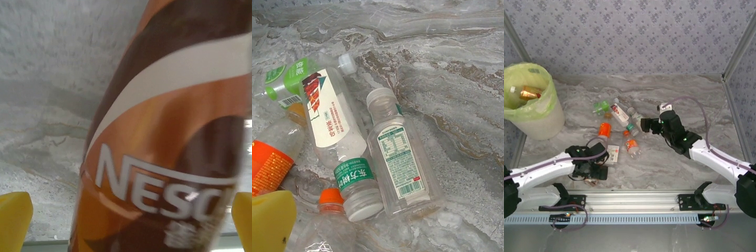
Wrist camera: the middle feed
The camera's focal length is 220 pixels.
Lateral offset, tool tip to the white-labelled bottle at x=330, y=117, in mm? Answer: Close to 86 millimetres to the left.
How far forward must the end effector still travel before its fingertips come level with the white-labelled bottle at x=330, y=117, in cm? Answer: The white-labelled bottle at x=330, y=117 is 16.9 centimetres ahead.
